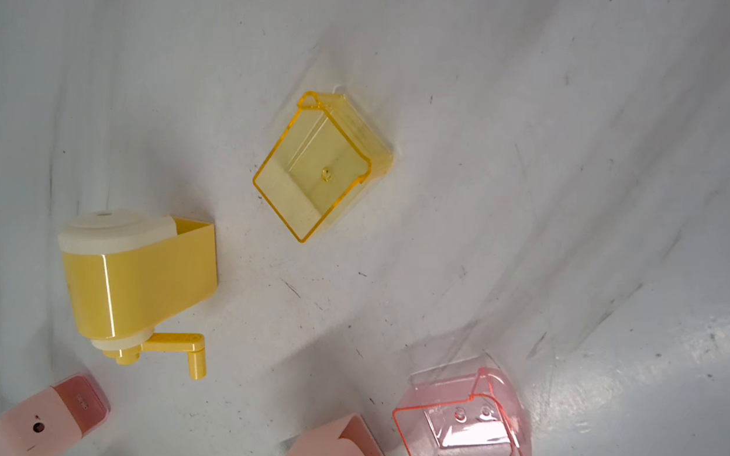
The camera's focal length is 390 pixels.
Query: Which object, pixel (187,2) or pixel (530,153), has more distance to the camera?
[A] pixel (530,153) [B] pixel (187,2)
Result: B
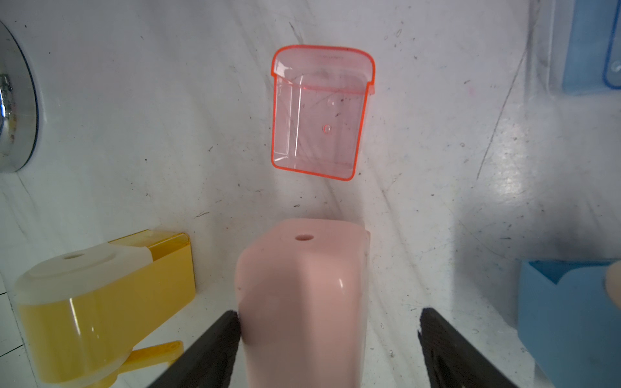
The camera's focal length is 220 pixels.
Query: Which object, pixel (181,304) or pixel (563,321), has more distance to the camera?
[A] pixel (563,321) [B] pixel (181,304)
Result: B
